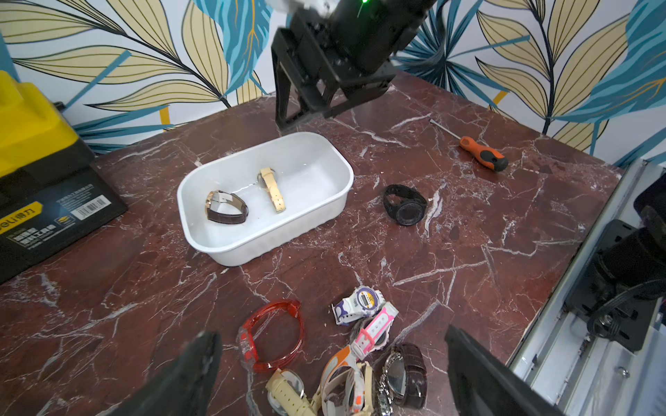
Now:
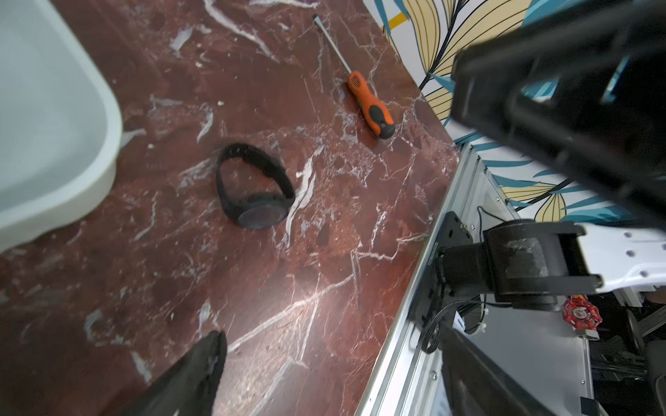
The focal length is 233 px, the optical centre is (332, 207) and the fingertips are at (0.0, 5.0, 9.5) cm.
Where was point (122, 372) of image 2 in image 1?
[351, 278]
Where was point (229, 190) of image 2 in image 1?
[391, 201]
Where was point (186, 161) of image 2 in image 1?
[369, 197]
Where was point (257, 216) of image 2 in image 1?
[406, 212]
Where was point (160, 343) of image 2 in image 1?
[365, 271]
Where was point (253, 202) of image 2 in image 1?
[403, 203]
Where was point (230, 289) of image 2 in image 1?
[395, 254]
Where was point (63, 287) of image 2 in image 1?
[331, 242]
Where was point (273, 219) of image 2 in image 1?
[416, 217]
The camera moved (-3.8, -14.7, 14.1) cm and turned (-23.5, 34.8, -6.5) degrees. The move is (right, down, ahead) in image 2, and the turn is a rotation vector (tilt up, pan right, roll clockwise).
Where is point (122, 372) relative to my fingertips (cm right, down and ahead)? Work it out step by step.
Match in image 1: (351, 278)
Lens distortion: small
With the camera's turn undone = (351, 278) rotated by (23.5, -34.8, 6.5) degrees = (193, 173)
Parallax in y = 173 − 372 = -199 px
Pixels from centre = 173 − 207 = -34 px
Depth = (focal length × move down − pixels from centre × move ahead) / parallax = (233 × (-14.7) − (-34) × 14.1) / (-199) = (-3425.1 − (-479.4)) / (-199) = -2945.7 / (-199) = 14.8 cm
Right of the camera ≈ -13.4 cm
Down from the camera ≈ 9.9 cm
Offset = (right, down, depth) − fingertips = (-13.4, 9.9, 14.8) − (0.0, 5.0, 9.5) = (-13.4, 4.9, 5.3) cm
Between the fingers? no
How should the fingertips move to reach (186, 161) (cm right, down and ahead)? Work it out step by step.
Match in image 1: (369, 197)
Lens distortion: small
With the camera's turn undone = (369, 197) rotated by (23.5, -34.8, 6.5) degrees = (221, 80)
Parallax in y = 80 − 161 = -81 px
Pixels from centre = 80 − 207 = -127 px
Depth = (focal length × move down − pixels from centre × move ahead) / parallax = (233 × (-14.7) − (-127) × 14.1) / (-81) = (-3425.1 − (-1790.7)) / (-81) = -1634.4 / (-81) = 20.2 cm
Right of the camera ≈ -12.7 cm
Down from the camera ≈ -3.7 cm
Offset = (right, down, depth) − fingertips = (-12.7, -3.7, 20.2) − (0.0, 5.0, 9.5) = (-12.7, -8.7, 10.7) cm
Between the fingers? no
